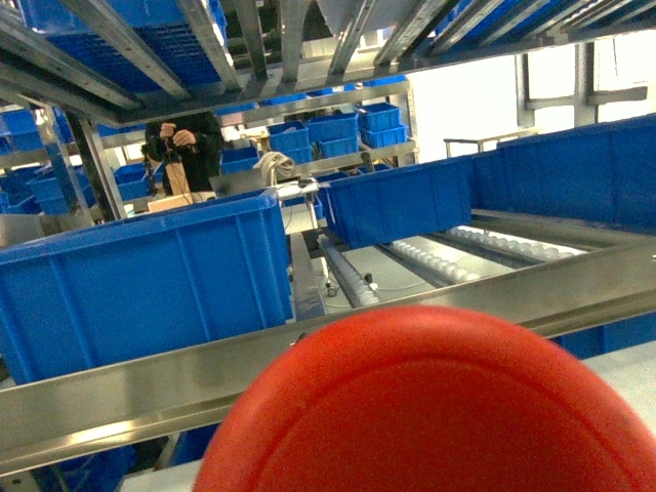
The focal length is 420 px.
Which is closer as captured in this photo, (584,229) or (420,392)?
(420,392)

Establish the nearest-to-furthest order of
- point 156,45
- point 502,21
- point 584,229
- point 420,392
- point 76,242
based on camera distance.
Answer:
point 420,392, point 76,242, point 584,229, point 156,45, point 502,21

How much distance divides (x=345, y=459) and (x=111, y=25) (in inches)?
32.79

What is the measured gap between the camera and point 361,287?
0.69 m

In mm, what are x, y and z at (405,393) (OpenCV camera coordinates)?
(13, 28, 82)

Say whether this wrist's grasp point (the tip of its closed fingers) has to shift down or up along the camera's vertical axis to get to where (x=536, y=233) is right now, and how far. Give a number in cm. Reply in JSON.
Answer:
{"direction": "up", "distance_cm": 6.1}

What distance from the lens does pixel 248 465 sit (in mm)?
67

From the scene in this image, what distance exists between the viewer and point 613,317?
1.748 ft

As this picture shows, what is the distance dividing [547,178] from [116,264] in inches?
30.70

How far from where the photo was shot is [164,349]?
464 millimetres

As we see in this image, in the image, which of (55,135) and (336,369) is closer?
(336,369)

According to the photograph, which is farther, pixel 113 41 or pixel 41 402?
pixel 113 41

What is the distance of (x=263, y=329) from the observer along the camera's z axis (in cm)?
46.5

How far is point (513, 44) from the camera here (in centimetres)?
122.2

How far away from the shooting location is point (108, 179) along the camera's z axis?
1008 mm

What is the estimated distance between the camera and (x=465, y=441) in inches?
2.84

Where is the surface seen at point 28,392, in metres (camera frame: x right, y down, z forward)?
(-0.326, 0.147, 0.434)

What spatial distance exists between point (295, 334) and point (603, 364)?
446mm

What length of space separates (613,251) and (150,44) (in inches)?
35.43

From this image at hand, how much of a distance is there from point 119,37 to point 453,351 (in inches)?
34.06

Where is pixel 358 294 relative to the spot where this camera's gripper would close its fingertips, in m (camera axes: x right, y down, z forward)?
(0.023, 0.042, 0.548)

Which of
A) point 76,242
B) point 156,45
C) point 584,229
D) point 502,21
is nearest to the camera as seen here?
point 76,242

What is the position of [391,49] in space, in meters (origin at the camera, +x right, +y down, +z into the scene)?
(0.141, -0.541, 1.097)

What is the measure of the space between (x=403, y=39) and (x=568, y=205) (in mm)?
584

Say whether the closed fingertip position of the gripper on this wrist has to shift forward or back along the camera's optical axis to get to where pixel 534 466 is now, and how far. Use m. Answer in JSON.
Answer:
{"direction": "back", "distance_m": 0.041}

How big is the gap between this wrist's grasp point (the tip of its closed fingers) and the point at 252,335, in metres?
0.38

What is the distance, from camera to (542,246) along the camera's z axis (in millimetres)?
658
